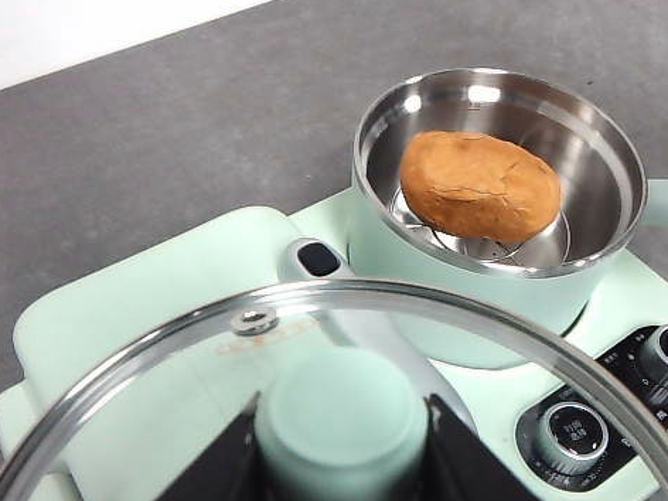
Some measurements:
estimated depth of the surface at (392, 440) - 3.9 inches
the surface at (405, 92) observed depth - 14.5 inches
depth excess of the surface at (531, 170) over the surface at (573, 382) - 7.1 inches
